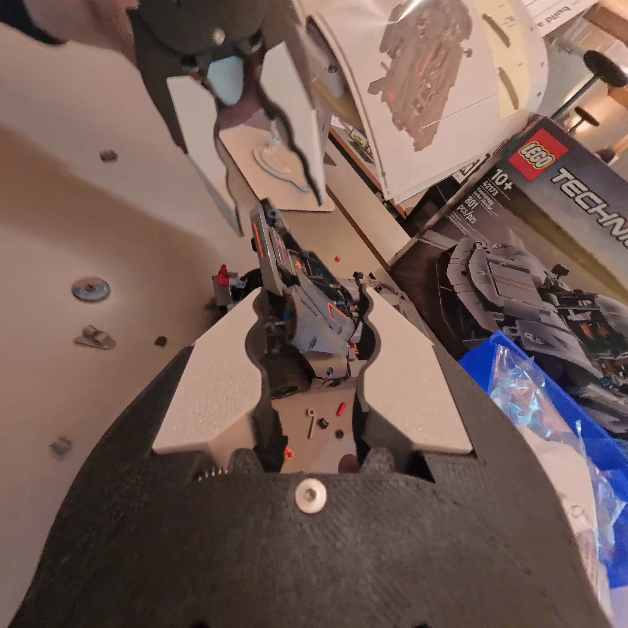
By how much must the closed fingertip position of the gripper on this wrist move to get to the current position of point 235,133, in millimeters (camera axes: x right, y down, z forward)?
(-140, -306, 318)

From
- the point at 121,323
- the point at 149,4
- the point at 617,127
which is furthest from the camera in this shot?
the point at 617,127

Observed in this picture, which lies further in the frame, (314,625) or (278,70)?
(278,70)

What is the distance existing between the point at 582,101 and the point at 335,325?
8.041 m

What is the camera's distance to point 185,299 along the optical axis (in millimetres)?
255

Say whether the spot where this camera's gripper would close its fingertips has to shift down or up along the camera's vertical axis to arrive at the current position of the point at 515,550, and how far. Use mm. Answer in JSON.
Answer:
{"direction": "down", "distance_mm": 56}

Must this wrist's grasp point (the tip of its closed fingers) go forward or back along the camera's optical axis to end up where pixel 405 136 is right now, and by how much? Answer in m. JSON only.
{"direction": "forward", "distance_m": 0.137}

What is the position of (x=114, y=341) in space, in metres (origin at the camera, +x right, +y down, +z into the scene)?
(-0.155, 0.021, 0.206)

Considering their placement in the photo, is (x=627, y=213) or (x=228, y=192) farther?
(x=627, y=213)

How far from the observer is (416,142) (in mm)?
293

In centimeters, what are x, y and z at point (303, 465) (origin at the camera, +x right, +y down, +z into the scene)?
(-0.9, 12.9, 22.3)

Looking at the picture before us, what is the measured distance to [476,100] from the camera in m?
0.287

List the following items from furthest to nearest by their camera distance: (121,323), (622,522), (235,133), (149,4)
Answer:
1. (235,133)
2. (622,522)
3. (121,323)
4. (149,4)

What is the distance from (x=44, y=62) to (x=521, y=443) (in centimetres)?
59.7

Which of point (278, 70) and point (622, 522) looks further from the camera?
point (622, 522)

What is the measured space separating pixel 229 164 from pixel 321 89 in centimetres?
17.9

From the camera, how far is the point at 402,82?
276mm

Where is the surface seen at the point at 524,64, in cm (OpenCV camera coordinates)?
(22.4, -26.7, 28.1)

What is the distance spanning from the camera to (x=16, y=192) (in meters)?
0.232

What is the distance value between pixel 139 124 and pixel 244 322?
427mm

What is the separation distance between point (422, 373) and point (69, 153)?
1.326 feet

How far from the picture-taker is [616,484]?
0.285 meters

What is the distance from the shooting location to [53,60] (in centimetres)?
34.7

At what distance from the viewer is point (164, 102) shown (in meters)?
0.167

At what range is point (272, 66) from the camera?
0.176m

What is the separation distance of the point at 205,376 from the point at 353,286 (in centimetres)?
23.9

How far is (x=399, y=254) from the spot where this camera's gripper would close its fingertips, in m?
0.392
